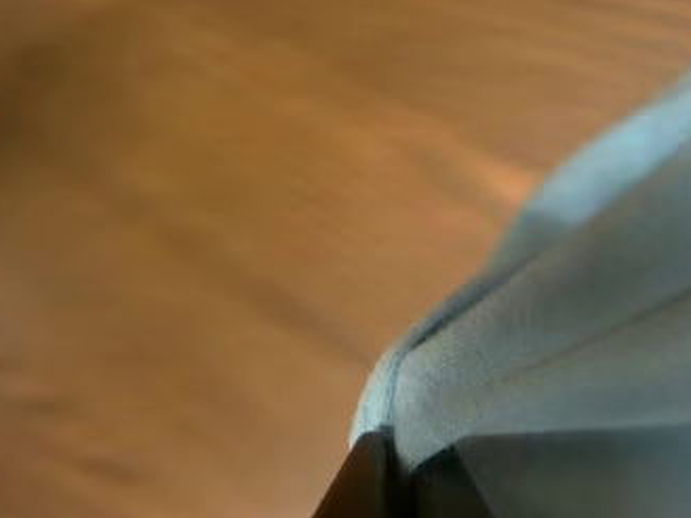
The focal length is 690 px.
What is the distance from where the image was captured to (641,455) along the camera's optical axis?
166 mm

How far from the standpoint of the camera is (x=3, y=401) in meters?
0.30

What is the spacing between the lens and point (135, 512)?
0.881ft

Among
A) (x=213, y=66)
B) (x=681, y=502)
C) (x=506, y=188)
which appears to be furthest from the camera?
(x=213, y=66)

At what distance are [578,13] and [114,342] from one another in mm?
206

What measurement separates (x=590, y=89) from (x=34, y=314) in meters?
0.23

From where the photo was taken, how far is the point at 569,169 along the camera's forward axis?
193 mm

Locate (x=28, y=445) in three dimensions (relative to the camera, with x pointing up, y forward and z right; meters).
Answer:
(-0.076, 0.295, -0.129)

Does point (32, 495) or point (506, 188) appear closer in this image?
point (506, 188)

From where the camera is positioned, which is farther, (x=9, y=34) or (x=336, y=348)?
(x=9, y=34)

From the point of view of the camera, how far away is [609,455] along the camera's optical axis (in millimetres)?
169

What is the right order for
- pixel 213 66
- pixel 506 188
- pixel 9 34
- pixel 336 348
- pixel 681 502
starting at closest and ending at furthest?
pixel 681 502
pixel 506 188
pixel 336 348
pixel 213 66
pixel 9 34

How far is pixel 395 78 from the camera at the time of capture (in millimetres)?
222

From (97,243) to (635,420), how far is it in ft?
0.68

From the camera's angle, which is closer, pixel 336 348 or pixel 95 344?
pixel 336 348

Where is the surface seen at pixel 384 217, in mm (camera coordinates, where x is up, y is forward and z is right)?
(14, 223, 13)

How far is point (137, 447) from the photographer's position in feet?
0.88

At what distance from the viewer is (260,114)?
0.24m

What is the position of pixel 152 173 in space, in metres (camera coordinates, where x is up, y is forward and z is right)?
(0.033, 0.266, -0.073)

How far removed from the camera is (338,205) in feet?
0.76

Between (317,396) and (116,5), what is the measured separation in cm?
17.4

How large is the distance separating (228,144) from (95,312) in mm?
88
